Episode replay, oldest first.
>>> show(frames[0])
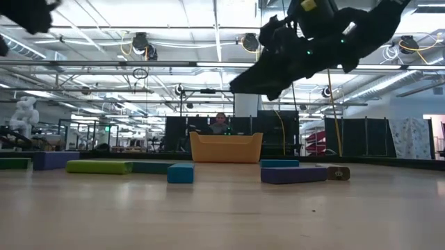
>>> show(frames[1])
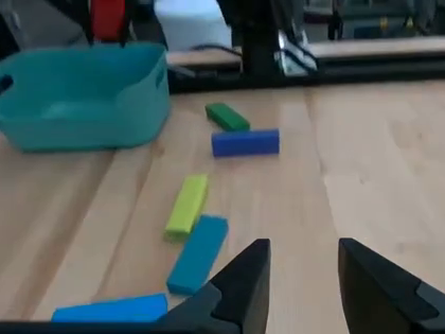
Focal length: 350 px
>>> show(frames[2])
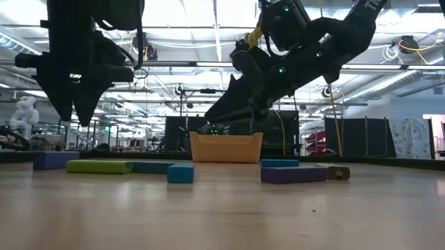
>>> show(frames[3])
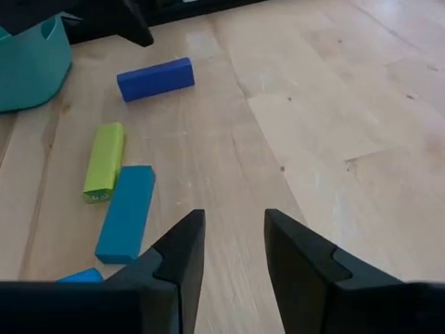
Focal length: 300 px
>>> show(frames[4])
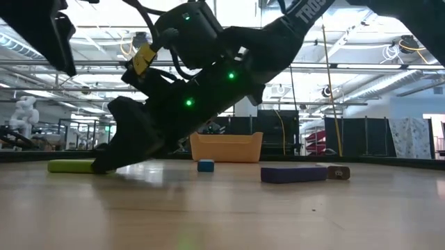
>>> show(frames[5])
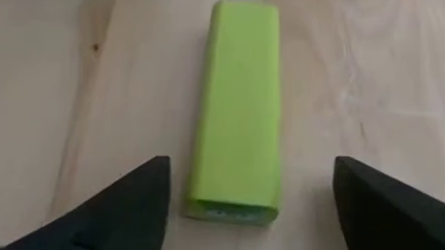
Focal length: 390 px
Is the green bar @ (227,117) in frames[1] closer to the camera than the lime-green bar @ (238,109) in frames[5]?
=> nope
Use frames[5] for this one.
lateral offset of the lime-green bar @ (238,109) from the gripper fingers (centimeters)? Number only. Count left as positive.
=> 0.4
